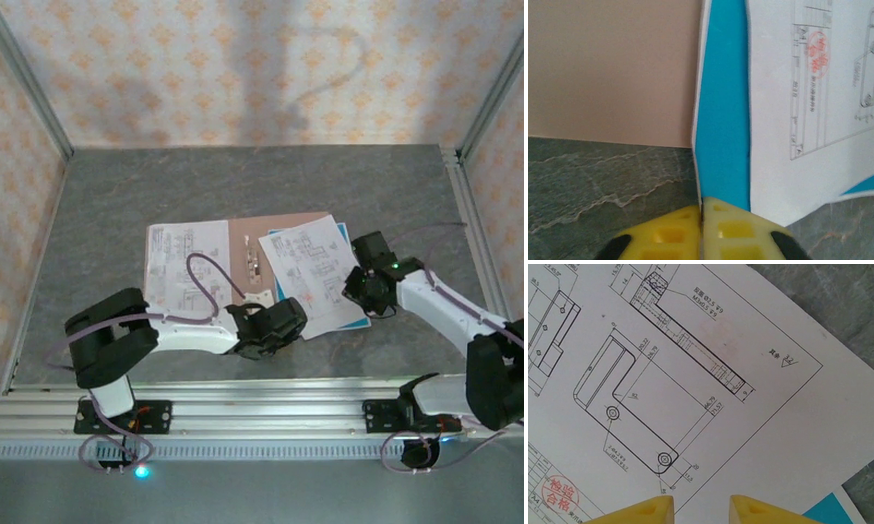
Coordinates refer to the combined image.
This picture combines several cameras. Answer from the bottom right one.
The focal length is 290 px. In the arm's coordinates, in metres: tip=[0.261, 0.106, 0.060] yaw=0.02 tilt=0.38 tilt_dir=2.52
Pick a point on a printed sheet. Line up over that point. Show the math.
Printed sheet: at (685, 374)
Going straight down, the gripper lands at: (731, 454)
Gap right in the picture ≈ -0.022 m
Gap up in the picture ≈ 0.037 m
Picture right, in the arm's axes = (cos(yaw), sin(yaw)) = (cos(0.02), sin(0.02)) = (1.000, 0.020)
Picture up, in the arm's axes = (-sin(yaw), cos(yaw)) = (-0.020, 1.000)
Move = gap right × picture right + gap up × picture up = -0.022 × (1.000, 0.020) + 0.037 × (-0.020, 1.000) = (-0.023, 0.037) m
Goal = tip + move = (0.261, 0.106) + (-0.023, 0.037) = (0.238, 0.143) m
Length of the move = √((-0.023)² + 0.037²) = 0.044 m
Lined up before the move (within 0.02 m)? 0.044 ≥ 0.02, so no
